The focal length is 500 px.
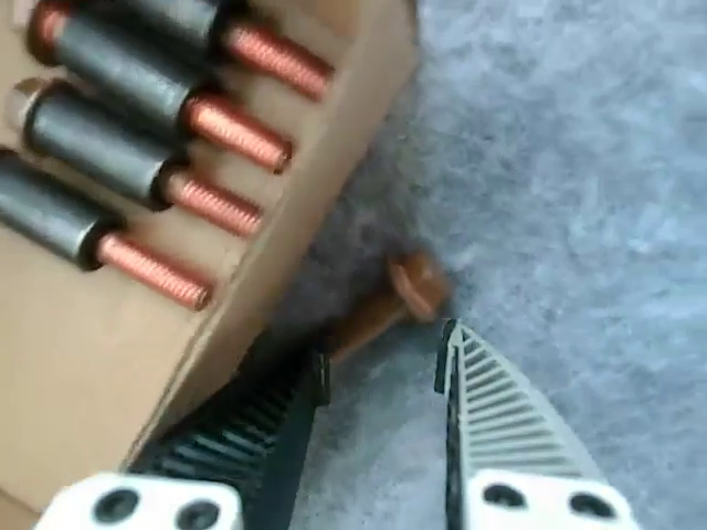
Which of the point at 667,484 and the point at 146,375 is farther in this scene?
the point at 146,375

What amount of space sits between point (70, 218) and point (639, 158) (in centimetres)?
13.4

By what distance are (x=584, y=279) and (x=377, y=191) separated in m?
0.05

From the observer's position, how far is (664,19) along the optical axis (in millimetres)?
104

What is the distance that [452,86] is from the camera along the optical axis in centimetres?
11.3

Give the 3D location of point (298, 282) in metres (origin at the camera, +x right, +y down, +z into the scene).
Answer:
(-0.014, 0.005, 0.129)

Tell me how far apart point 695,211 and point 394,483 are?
0.10 m

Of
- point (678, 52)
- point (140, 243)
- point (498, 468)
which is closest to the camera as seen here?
point (498, 468)

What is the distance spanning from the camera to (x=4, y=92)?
0.13 meters

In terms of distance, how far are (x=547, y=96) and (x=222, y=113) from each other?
0.07 metres

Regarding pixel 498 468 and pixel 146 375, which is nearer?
pixel 498 468

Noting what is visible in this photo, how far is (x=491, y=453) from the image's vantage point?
0.284 ft

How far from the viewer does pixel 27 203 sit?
12.4 centimetres

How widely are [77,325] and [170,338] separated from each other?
1.13 inches

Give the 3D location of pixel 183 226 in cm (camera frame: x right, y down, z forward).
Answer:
(-4.5, -1.0, 13.3)

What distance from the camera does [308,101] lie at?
0.12 meters

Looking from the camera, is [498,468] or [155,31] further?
[155,31]

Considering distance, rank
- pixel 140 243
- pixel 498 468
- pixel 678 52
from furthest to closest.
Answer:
pixel 140 243 → pixel 678 52 → pixel 498 468

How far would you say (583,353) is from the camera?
119 millimetres

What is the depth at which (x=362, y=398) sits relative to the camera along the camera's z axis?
13.2 cm

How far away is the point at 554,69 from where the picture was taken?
109 millimetres

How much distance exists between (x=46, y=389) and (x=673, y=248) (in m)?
0.17

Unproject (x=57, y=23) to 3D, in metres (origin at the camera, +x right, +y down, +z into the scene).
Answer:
(-0.067, -0.054, 0.113)
